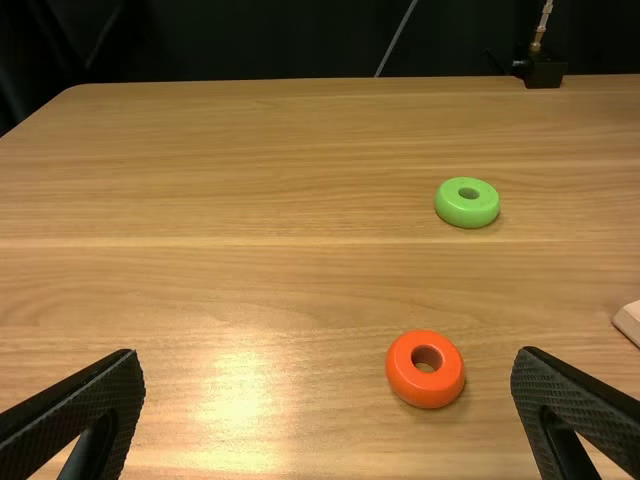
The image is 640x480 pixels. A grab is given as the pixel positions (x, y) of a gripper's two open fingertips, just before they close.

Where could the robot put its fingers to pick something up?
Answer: [[368, 356], [480, 397]]

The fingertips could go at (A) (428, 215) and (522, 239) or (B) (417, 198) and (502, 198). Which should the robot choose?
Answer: B

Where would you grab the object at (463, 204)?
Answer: [[422, 199], [510, 218]]

